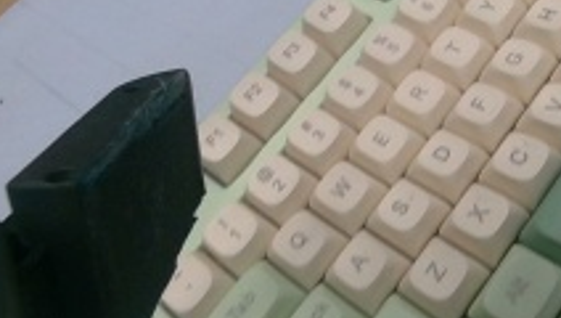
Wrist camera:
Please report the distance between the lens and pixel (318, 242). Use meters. 0.159 m
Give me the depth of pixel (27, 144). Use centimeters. 29.7 cm
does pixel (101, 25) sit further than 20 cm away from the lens Yes
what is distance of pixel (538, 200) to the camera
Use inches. 5.5 in
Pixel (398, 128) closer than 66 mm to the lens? No
